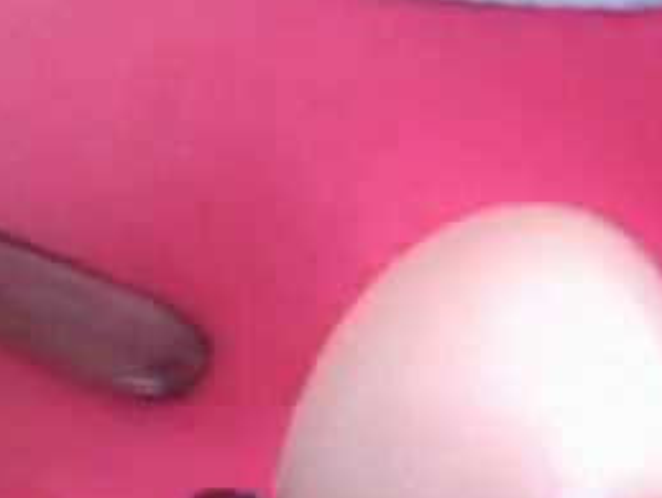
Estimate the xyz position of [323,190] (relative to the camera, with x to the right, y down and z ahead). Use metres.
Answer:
(-0.001, -0.008, 0.180)

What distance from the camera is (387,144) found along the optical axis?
0.584 ft

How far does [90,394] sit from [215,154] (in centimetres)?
3.9

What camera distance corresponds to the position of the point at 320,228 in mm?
180

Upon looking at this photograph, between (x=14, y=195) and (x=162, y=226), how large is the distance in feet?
0.081

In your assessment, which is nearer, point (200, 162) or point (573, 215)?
point (573, 215)

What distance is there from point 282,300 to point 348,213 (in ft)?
0.051

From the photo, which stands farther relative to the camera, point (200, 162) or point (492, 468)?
point (200, 162)

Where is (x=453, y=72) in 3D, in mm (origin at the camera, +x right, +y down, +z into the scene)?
(17, -25, 176)

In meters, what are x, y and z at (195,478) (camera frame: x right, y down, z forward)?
(-0.019, 0.032, 0.181)

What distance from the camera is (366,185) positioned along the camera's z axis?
17.8 centimetres

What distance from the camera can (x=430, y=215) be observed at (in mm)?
175

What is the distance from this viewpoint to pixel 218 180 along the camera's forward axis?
0.186 meters

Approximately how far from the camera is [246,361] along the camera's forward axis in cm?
18.1

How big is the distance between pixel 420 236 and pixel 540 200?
1.8 cm

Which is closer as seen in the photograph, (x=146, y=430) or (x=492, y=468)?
(x=492, y=468)

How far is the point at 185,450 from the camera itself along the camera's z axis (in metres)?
0.182

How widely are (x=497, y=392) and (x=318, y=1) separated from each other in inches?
3.78

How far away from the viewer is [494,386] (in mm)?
102

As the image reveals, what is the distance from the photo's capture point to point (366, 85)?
180mm
